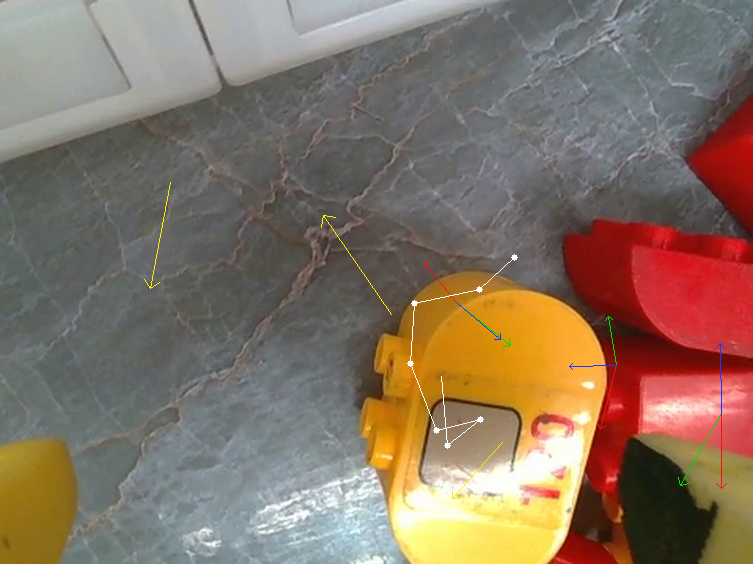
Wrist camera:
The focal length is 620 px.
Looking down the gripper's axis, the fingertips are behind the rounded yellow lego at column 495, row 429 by 0.026 metres.
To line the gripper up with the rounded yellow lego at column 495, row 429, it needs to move 0.032 metres to the right.
